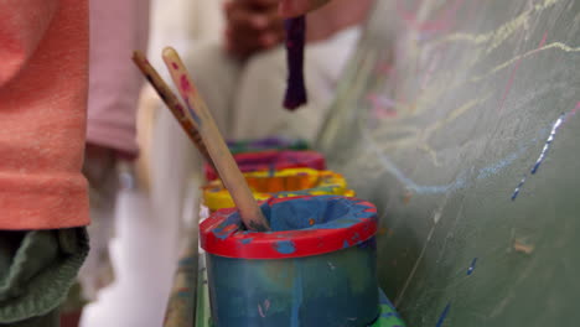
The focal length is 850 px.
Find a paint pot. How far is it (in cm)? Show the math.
Pixel: (279, 186)
Endpoints: (203, 193), (345, 180)
Size in the image = √((345 - 203)² + (193 - 180)²) = 143 px
Real size ≈ 8.6 cm
Distance = focal length · real size / size in the image = 850 · 8.6 / 143 = 51.1 cm
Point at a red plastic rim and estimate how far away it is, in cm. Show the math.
Pixel: (295, 243)
Endpoints: (201, 239), (376, 218)
Size in the image = √((376 - 201)² + (239 - 218)²) = 176 px
Real size ≈ 8.1 cm
Distance = focal length · real size / size in the image = 850 · 8.1 / 176 = 39.1 cm
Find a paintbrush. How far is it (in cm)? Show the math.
Pixel: (216, 145)
Endpoints: (165, 48), (260, 231)
Size in the image = √((260 - 165)² + (231 - 48)²) = 206 px
Real size ≈ 9.8 cm
Distance = focal length · real size / size in the image = 850 · 9.8 / 206 = 40.4 cm
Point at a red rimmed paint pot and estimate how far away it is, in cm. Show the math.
Pixel: (274, 161)
Endpoints: (205, 167), (324, 157)
Size in the image = √((324 - 205)² + (167 - 157)²) = 119 px
Real size ≈ 8.7 cm
Distance = focal length · real size / size in the image = 850 · 8.7 / 119 = 62.1 cm
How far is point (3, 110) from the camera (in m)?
0.396
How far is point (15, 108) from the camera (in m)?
0.397
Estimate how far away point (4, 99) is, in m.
0.397
